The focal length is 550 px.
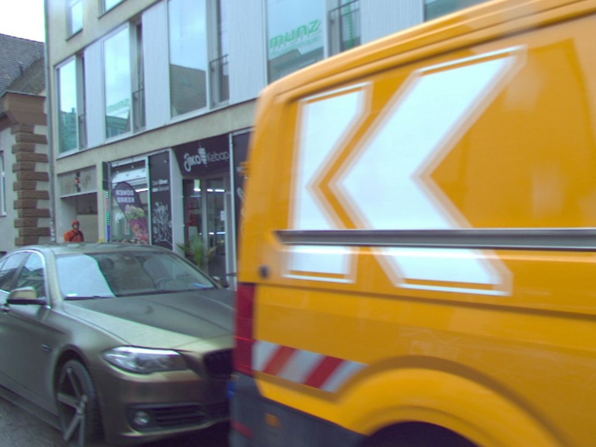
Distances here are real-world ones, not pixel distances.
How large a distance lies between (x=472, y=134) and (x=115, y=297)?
16.3 feet

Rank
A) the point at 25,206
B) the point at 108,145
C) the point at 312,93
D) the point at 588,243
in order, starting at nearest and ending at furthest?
the point at 588,243 → the point at 312,93 → the point at 108,145 → the point at 25,206

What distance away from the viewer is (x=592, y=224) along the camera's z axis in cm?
147

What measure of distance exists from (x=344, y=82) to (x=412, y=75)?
31cm

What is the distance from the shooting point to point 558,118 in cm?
156

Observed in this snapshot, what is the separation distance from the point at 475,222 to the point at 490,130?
303 mm

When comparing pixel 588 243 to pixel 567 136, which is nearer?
pixel 588 243

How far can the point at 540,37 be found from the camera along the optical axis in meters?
1.63

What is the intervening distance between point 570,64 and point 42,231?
66.1 ft

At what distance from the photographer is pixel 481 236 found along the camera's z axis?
178 centimetres

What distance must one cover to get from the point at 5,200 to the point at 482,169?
22.2 m

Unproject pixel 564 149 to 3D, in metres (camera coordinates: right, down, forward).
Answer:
(0.78, -0.21, 1.53)

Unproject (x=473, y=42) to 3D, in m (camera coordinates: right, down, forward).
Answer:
(0.59, -0.59, 1.78)

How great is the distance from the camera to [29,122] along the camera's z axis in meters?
19.3

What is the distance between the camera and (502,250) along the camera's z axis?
5.59 feet

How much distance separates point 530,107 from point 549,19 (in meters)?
0.28

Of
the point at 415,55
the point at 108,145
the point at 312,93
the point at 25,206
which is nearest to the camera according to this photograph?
the point at 415,55

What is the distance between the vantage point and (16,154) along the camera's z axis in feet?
63.1

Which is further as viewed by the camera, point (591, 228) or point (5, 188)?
point (5, 188)

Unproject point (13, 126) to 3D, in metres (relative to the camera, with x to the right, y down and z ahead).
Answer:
(-9.56, -3.18, 19.31)

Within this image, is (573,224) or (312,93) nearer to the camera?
(573,224)

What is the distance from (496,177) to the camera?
1613 mm

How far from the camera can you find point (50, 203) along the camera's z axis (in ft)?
54.2
